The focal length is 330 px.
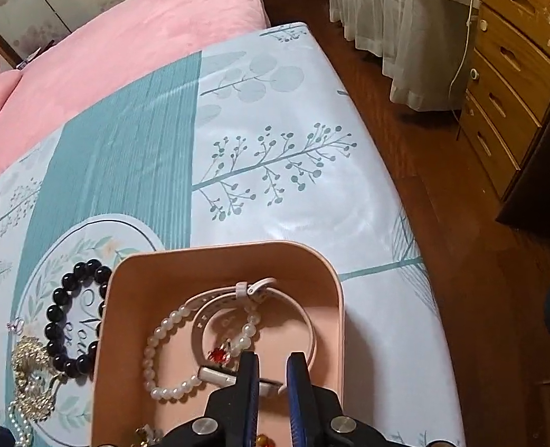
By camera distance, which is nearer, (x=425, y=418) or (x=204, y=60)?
(x=425, y=418)

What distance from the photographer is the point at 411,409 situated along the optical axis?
13.8 centimetres

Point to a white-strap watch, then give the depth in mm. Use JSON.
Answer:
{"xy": [272, 299], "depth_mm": 185}

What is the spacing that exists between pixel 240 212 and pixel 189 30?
0.759 meters

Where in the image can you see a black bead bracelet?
[59, 317]

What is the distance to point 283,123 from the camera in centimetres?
26.5

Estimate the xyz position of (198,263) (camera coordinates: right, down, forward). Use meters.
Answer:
(-0.042, 0.021, 0.172)

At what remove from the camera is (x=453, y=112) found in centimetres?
101.8

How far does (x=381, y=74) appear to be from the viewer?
49.87 inches

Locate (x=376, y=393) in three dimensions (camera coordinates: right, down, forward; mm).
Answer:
(55, 88, 147)

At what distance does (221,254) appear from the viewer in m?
0.165

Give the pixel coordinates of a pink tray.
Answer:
(330,291)

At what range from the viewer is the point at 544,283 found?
707 mm

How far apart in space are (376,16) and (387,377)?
135.7 centimetres

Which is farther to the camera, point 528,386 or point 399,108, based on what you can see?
point 399,108

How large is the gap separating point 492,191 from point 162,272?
104.9 cm

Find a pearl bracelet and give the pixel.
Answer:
[162,344]

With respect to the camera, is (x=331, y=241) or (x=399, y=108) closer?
(x=331, y=241)

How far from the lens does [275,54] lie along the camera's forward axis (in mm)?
329

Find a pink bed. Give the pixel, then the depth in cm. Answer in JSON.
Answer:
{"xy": [129, 44], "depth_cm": 86.5}

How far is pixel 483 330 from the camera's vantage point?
2.289ft
